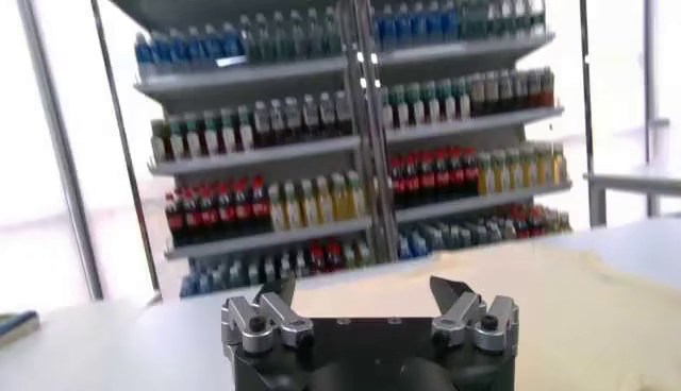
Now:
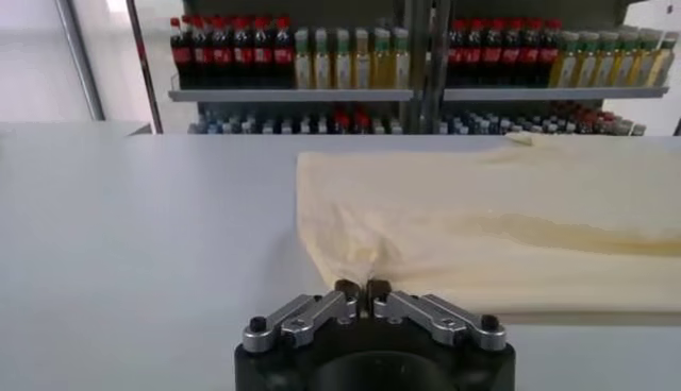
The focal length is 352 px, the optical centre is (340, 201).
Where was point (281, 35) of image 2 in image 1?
[257, 193]
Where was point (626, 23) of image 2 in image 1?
[527, 139]
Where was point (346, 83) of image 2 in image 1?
[315, 221]
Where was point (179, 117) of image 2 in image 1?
[172, 271]
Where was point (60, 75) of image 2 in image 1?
[61, 251]
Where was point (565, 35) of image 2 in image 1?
[480, 157]
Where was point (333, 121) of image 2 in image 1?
[309, 253]
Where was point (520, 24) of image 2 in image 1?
[445, 154]
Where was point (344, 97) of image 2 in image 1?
[315, 232]
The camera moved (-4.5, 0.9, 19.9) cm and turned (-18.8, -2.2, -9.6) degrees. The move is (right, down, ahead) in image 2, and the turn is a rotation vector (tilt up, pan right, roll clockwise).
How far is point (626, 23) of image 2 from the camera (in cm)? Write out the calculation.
Match in image 1: (527, 139)
Lens distortion: small
With the camera's turn undone = (527, 139) rotated by (18.8, 2.2, 9.6) degrees = (585, 45)
Shift in x = 585 - 626 = -41 px
Pixels from centre = 585 - 340 = 245 px
Depth = (focal length × move right - pixels from centre × move ahead) / shift = (352 × (-4.5) - 245 × 19.9) / (-41) = (-1584 - 4875.5) / (-41) = -6459.5 / (-41) = 157.5 cm
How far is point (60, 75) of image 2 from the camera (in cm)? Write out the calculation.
Match in image 1: (61, 251)
Lens distortion: small
With the camera's turn undone = (61, 251) rotated by (18.8, 2.2, 9.6) degrees = (80, 88)
Shift in x = 80 - 60 = 20 px
Pixels from centre = 80 - 340 = -260 px
Depth = (focal length × move right - pixels from centre × move ahead) / shift = (352 × (-4.5) - (-260) × 19.9) / 20 = (-1584 - (-5174)) / 20 = 3590 / 20 = 179.5 cm
